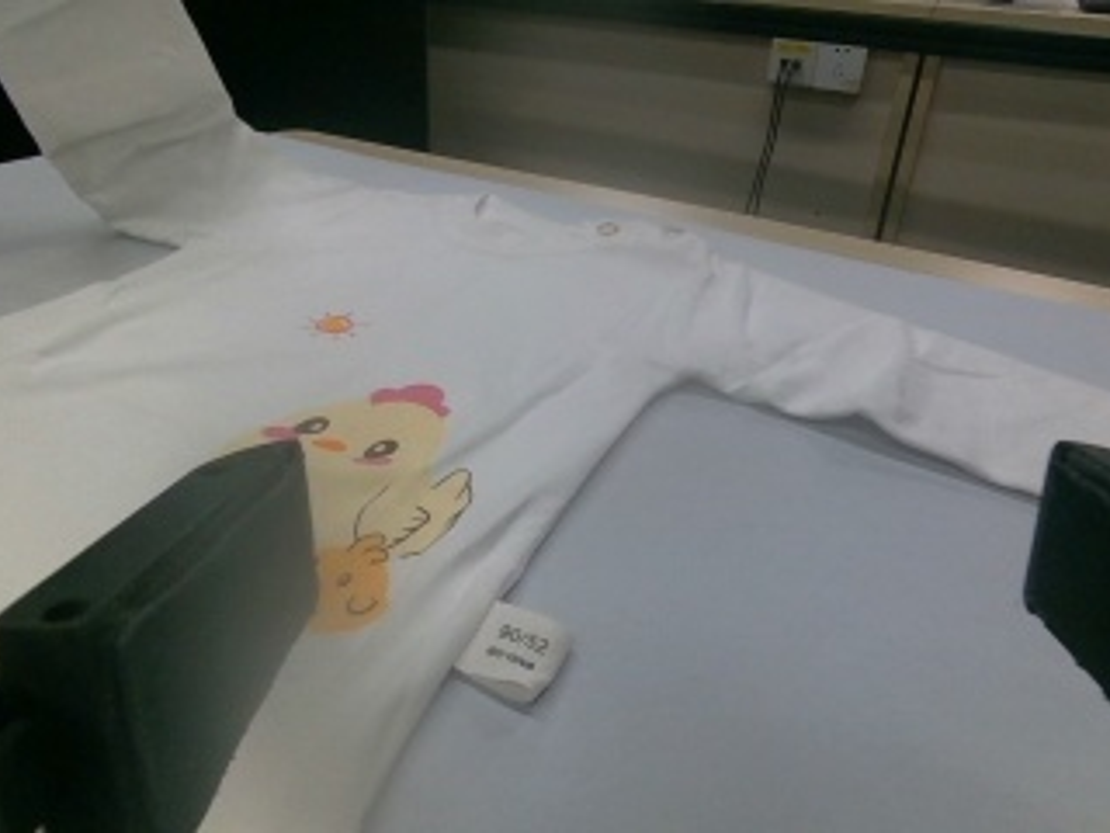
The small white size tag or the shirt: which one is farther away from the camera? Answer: The shirt
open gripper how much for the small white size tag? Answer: 2.2 cm
